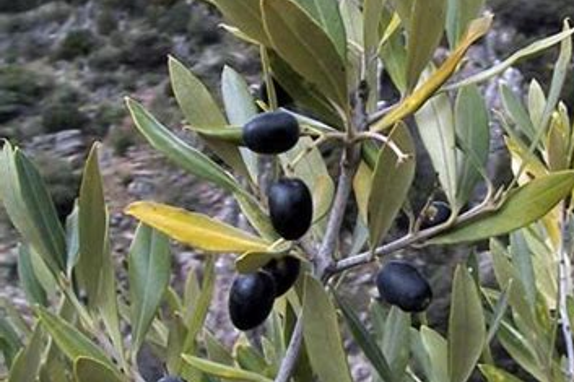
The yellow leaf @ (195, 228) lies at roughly 39.8 cm from the camera.
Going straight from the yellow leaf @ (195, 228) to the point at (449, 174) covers 7.3 cm.
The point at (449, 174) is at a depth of 43.3 cm.
